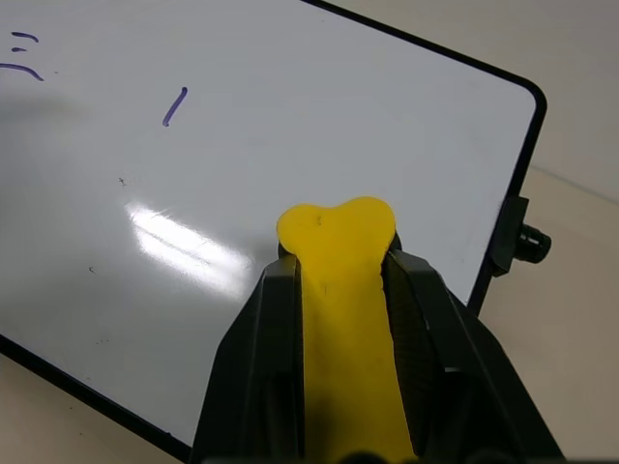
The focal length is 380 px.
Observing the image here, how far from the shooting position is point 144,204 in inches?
5.72

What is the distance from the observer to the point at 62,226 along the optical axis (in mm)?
137

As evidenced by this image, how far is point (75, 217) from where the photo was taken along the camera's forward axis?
0.140m

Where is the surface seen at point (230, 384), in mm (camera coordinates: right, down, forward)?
(-12, 25, 62)

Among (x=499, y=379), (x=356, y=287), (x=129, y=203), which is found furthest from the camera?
(x=129, y=203)

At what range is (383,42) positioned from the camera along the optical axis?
0.621 ft

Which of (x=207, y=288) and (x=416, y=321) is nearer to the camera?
(x=416, y=321)

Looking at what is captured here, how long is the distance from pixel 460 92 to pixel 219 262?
5.33 inches

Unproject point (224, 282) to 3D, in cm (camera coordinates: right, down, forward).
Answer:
(-2.8, 1.8, 13.6)

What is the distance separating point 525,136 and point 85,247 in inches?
7.34

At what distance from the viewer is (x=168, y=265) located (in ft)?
0.446

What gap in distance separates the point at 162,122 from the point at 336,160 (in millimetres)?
77

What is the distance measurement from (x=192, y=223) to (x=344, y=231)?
6.6 centimetres

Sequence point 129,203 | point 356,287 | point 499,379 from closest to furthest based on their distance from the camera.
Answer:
point 499,379 < point 356,287 < point 129,203

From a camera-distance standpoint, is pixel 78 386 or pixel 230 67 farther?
pixel 230 67

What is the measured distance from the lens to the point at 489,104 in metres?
0.175

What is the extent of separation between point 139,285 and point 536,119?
18.2cm

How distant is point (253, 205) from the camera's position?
15.2 cm

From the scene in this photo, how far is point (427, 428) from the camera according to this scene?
68 millimetres

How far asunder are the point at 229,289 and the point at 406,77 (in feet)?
0.423

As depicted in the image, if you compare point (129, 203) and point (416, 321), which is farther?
point (129, 203)

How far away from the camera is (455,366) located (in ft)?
0.206

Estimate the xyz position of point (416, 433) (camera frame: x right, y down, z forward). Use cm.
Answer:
(2.1, 3.8, 7.1)
